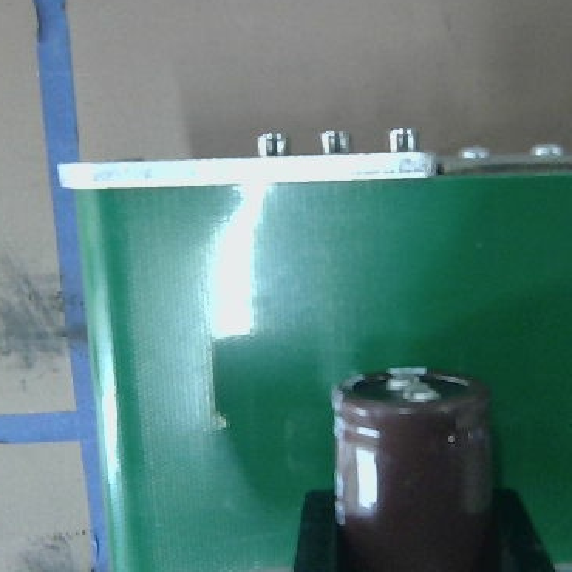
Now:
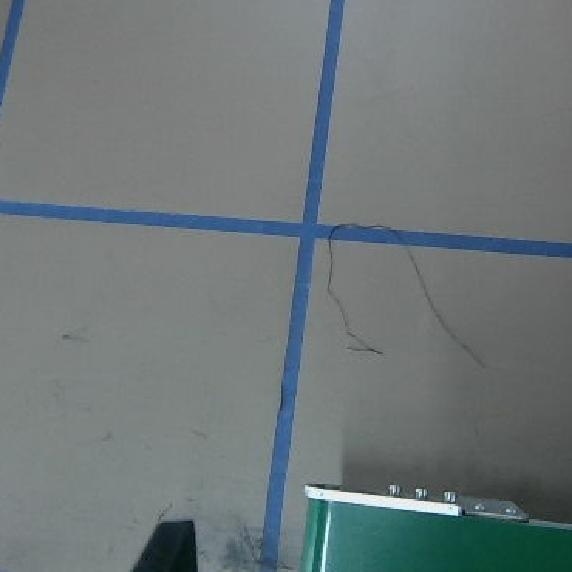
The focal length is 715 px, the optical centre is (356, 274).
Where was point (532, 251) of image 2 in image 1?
out of view
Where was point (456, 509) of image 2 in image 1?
[421, 162]
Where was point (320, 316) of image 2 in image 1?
out of view
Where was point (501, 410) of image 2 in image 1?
out of view
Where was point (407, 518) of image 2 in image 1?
[307, 201]
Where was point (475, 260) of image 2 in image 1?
out of view
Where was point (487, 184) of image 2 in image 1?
out of view
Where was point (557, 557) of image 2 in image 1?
out of view
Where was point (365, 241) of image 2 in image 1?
out of view
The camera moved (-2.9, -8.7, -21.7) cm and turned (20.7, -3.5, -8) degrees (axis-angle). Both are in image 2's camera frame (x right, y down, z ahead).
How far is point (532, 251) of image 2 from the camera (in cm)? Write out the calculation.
In image 1: out of view, so can't triangulate
Depth by eye ≈ 46.0 cm
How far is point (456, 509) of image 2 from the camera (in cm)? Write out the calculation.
In image 1: (421, 162)
Lens distortion: small
Without the rotation = (421, 162) rotated by (-20.7, 3.5, 8) degrees = (464, 436)
Disparity in y = 436 - 509 = -73 px
Pixels from centre = 436 - 274 = 162 px
Depth = (focal length · move down - pixels from centre · move ahead) / disparity = (715 · (-8.7) - 162 · (-21.7)) / (-73) = (-6220.5 - (-3515.4)) / (-73) = -2705.1 / (-73) = 37.1 cm
